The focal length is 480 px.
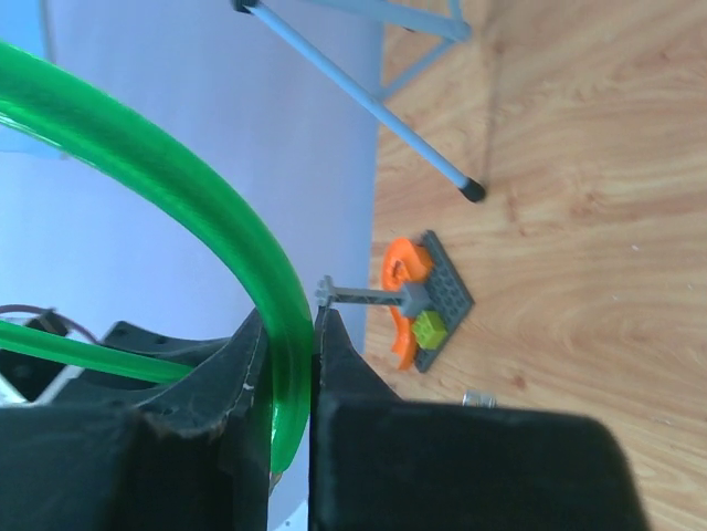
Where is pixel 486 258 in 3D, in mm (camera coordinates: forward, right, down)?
(516, 139, -8)

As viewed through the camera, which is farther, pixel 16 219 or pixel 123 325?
pixel 16 219

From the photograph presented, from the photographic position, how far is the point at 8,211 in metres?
0.625

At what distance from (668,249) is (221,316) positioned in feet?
1.930

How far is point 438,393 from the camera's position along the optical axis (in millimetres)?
577

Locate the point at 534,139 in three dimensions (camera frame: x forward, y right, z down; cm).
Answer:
(46.7, 17.0, -11.9)

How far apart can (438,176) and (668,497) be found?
401 mm

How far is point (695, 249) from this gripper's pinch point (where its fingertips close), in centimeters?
30.3

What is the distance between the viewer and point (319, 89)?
31.62 inches

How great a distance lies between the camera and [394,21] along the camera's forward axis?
0.502 m

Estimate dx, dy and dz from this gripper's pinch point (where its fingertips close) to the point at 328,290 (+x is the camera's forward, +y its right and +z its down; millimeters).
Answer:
(395, -9, 11)

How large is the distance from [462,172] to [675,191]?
25.2 cm

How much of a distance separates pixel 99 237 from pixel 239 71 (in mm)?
343

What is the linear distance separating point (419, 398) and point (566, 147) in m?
0.343

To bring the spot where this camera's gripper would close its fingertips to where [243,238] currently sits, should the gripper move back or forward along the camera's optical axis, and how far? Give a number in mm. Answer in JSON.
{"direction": "back", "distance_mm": 60}

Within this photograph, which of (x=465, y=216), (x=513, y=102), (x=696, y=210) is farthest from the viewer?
(x=465, y=216)

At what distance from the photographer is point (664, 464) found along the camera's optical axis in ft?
1.097

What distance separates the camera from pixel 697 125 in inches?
13.10

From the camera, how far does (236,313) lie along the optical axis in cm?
74.9

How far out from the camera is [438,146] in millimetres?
621

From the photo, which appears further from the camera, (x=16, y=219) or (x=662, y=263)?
(x=16, y=219)

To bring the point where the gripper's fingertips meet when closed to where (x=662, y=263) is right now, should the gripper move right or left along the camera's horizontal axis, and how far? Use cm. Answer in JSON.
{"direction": "right", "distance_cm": 23.2}

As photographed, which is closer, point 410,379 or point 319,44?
point 410,379

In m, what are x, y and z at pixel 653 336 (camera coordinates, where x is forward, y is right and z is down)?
(0.349, 0.207, 0.049)

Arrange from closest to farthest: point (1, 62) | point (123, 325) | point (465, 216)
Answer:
1. point (1, 62)
2. point (123, 325)
3. point (465, 216)

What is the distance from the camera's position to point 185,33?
2.359 ft

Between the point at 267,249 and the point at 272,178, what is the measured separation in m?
0.703
